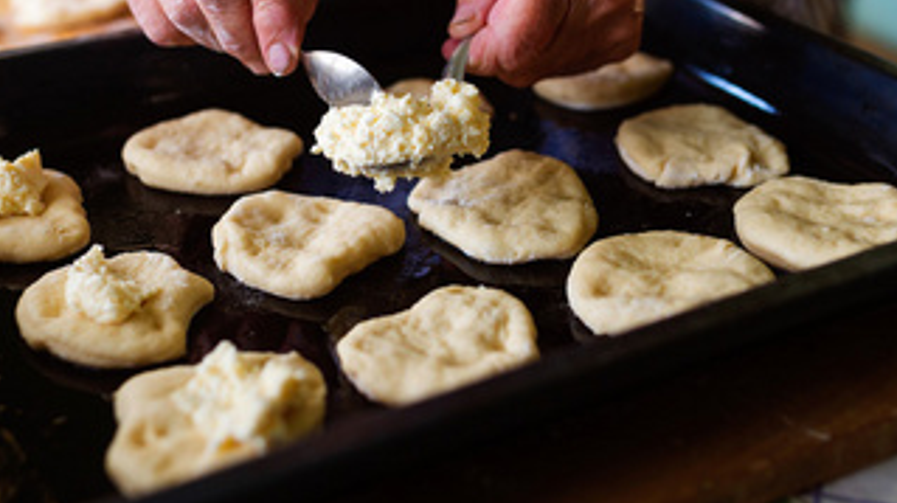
how about the round dough patty @ <656, 279>, is it farther than 1m from the camera
=> No.
From where the camera stands, is the raw dough bun @ <184, 439> or the spot at <577, 15> closer?
=> The raw dough bun @ <184, 439>.
How far from the camera would you say the spot at <482, 316> is?
=> 0.60m.
i need the depth for the spot at <276, 279>
=> 0.63m.
Between the round dough patty @ <656, 279> and the raw dough bun @ <184, 439>, what's the distance?
=> 0.21m.
What's the depth of the spot at <434, 316> in this frame?
=> 0.61m.
Measure the straight-line distance from the spot at <577, 15> to the spot at <434, 316>.
=> 0.16m.
